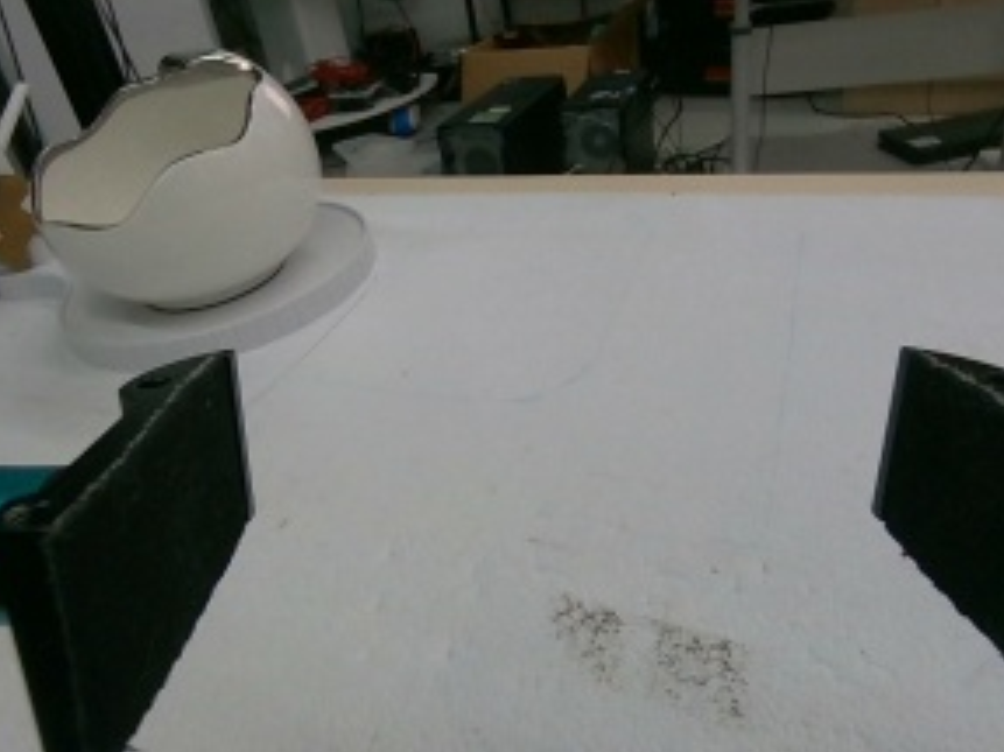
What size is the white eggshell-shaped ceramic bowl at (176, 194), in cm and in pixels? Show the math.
Actual span ≈ 12.5 cm
Opposite edges: (56, 254), (306, 128)
Apparent span = sqrt((306 - 56)^2 + (254 - 128)^2) = 280 px
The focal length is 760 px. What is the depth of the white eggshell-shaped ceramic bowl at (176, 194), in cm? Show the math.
Depth = focal length * actual span / apparent span = 760 * 12.5 / 280 = 33.9 cm
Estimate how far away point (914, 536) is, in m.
0.09
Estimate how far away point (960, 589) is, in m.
0.08
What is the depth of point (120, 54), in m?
1.38
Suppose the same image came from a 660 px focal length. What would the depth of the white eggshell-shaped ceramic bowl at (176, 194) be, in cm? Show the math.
Depth = focal length * actual span / apparent span = 660 * 12.5 / 280 = 29.5 cm
